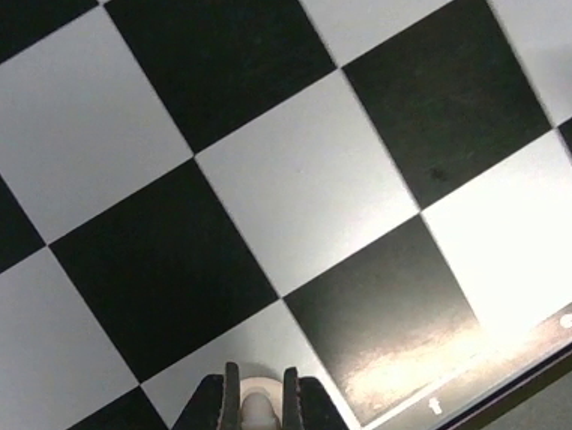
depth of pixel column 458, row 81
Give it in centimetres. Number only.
11.3

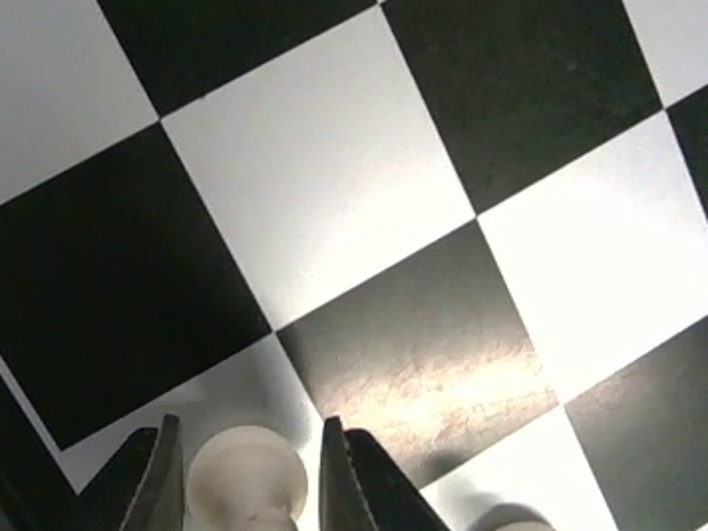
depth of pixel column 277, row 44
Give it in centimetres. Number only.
9.5

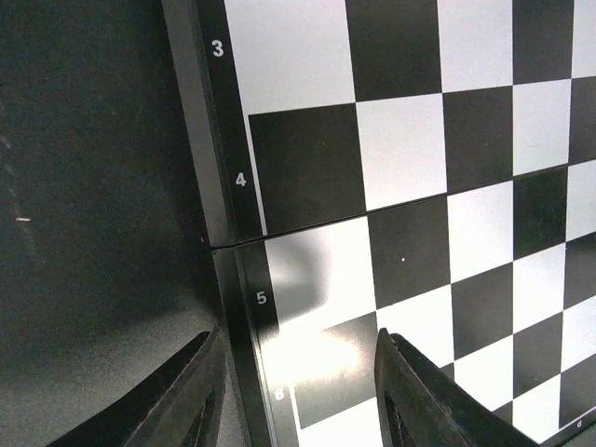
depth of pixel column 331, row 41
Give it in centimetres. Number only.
9.7

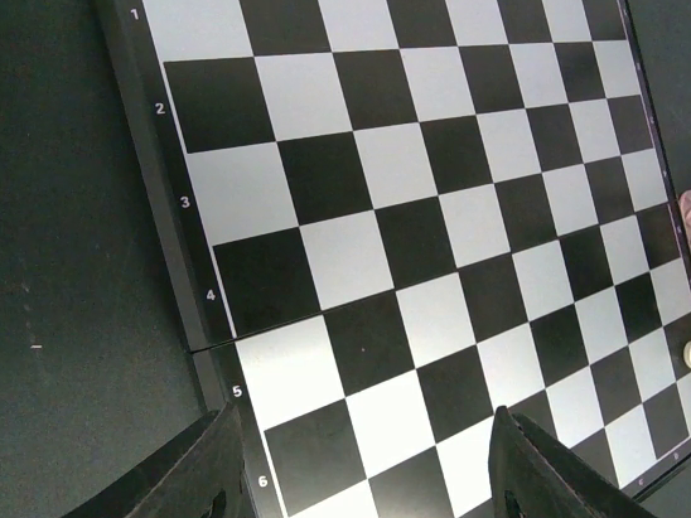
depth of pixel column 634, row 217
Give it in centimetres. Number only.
25.9

